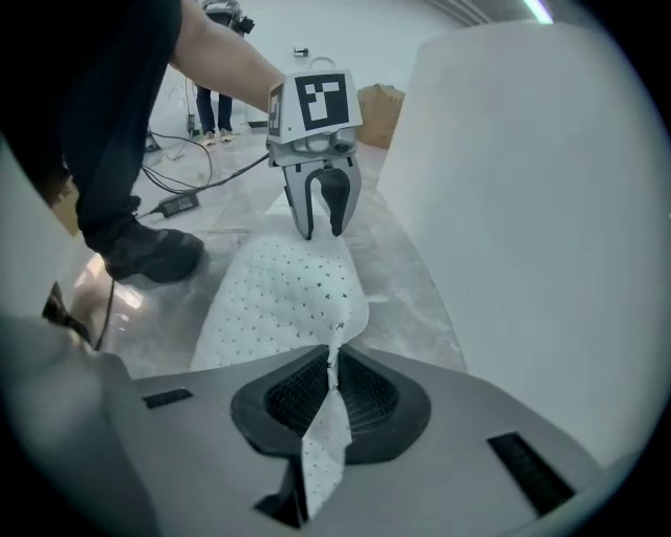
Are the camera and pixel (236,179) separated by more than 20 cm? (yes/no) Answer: Yes
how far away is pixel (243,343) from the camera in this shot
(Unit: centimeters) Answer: 15
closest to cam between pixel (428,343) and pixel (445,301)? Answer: pixel (428,343)
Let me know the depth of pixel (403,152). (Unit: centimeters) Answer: 43
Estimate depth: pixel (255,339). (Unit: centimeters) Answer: 16
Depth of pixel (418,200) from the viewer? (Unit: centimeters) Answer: 39
